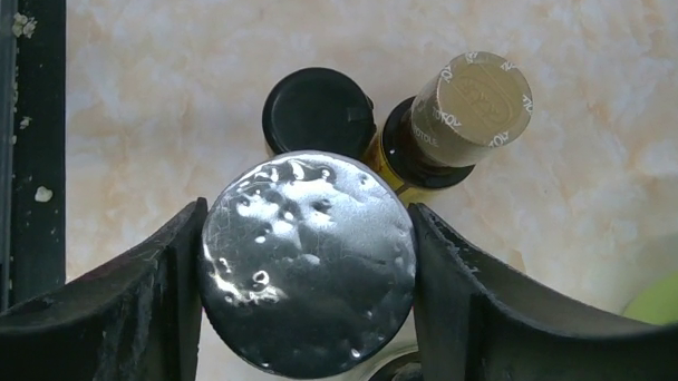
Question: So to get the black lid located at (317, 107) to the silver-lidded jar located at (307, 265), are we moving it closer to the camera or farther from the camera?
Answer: Closer.

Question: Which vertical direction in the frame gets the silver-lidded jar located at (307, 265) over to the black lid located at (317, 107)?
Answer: Up.

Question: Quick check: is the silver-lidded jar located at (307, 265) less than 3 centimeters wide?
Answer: No.

